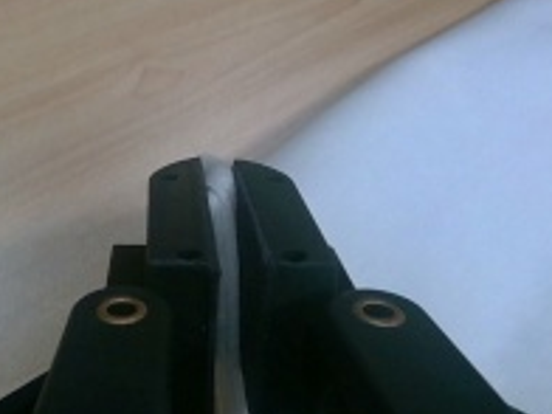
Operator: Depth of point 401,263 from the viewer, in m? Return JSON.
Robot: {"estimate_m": 0.20}
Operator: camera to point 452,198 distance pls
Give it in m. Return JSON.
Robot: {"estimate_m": 0.21}
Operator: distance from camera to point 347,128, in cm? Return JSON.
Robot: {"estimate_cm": 21}
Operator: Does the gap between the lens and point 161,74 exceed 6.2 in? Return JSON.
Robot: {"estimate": true}
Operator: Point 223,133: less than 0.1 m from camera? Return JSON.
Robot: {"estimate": false}
